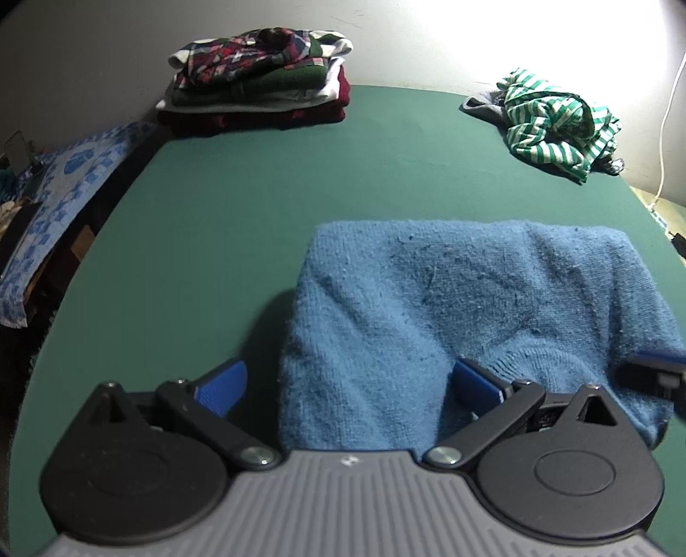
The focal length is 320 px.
I'm trying to figure out if the spot at pixel (x=142, y=100) or the spot at pixel (x=132, y=260) is closer to the camera. Which? -> Pretty sure it's the spot at pixel (x=132, y=260).
For the spot at pixel (x=87, y=210) and the spot at pixel (x=543, y=375), which is farther from the camera? -> Farther: the spot at pixel (x=87, y=210)
9.4 in: is the spot at pixel (x=266, y=397) farther than that from the camera? Return a boolean. -> false
Depth check: which is nearer the camera, the spot at pixel (x=183, y=218) or the spot at pixel (x=534, y=48)? -> The spot at pixel (x=183, y=218), I think.
The spot at pixel (x=266, y=397) is how far from the spot at pixel (x=534, y=48)? -> Somewhere around 29.3 in.
